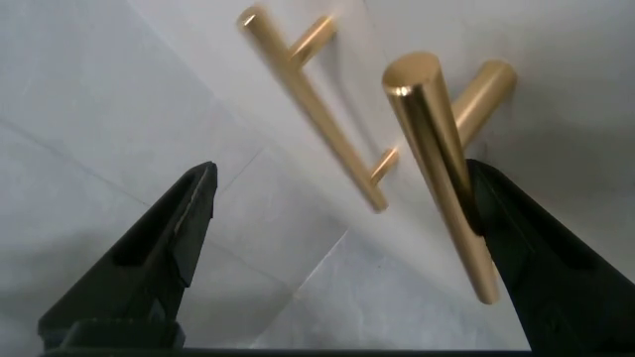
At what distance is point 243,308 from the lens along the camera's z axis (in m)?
0.79

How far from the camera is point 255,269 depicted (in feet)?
2.46

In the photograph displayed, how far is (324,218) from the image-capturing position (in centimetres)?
79.1

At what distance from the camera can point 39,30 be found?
37.9 cm

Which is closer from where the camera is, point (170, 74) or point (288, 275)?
point (170, 74)

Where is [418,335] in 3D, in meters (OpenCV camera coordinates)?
(0.214, 0.336, 0.686)

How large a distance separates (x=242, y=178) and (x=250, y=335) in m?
0.47

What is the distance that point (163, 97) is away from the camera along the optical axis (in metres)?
0.48

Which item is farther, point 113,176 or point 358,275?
point 358,275

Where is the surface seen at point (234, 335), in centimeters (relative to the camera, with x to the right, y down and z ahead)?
(-20.9, 39.8, 81.3)

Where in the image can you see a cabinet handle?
[437,169]

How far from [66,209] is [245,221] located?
29.9 cm

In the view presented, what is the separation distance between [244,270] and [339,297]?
258mm

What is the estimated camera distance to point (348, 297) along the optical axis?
0.81 m

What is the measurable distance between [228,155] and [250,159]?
0.04 m

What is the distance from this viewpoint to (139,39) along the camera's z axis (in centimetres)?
43.1

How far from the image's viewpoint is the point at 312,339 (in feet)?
2.63

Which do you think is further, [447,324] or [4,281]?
[447,324]
